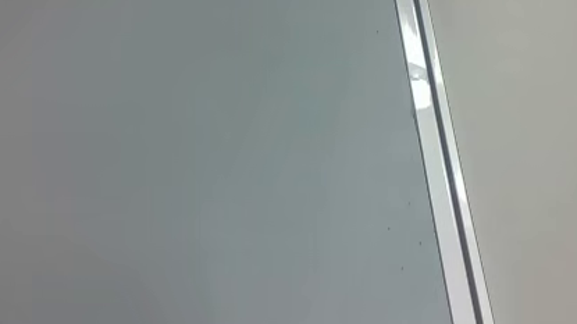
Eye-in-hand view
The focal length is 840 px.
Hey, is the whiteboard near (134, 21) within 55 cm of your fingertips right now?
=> yep
